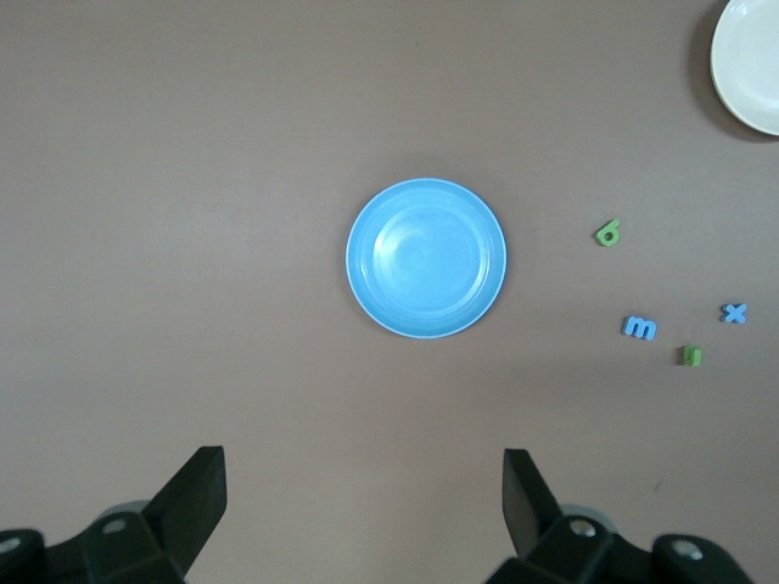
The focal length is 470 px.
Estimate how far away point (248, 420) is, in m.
0.643
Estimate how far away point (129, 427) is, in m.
0.652
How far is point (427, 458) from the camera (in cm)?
63.3
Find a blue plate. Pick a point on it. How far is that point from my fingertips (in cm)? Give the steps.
Where the fingertips would meet: pixel (363, 475), depth ~ 16.4 cm
Blue plate: pixel (426, 248), depth ~ 60.6 cm
Ahead = object depth - fingertip depth = 60.6 - 16.4 = 44.2 cm
Right of the fingertips ~ 5.3 cm
Down from the fingertips ~ -12.4 cm
Straight-line distance = sqrt(ahead**2 + right**2 + down**2) = sqrt(44.2**2 + 5.3**2 + (-12.4)**2) = 46.2 cm
